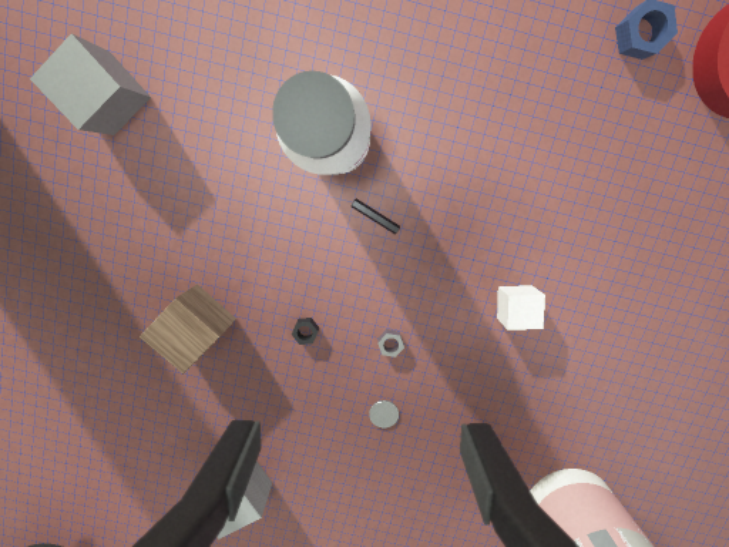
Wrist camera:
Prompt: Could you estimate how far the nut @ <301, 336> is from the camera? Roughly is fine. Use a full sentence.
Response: The nut @ <301, 336> appears at a camera distance of 29 cm.

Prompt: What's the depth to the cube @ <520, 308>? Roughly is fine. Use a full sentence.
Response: Along the camera's viewing axis, the cube @ <520, 308> is 27 cm out.

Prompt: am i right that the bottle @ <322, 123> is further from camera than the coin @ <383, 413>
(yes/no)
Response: No

